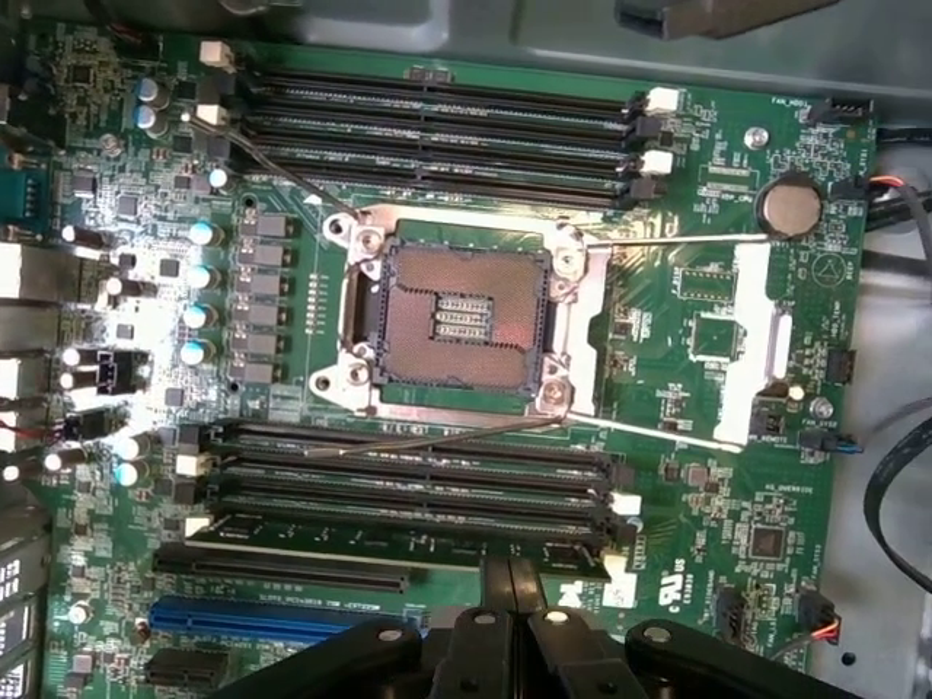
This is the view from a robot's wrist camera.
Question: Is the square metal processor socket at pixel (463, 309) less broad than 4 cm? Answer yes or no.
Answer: no

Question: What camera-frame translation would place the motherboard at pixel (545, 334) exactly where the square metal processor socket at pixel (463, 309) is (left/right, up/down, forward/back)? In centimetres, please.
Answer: left 3.0, up 0.9, back 0.2

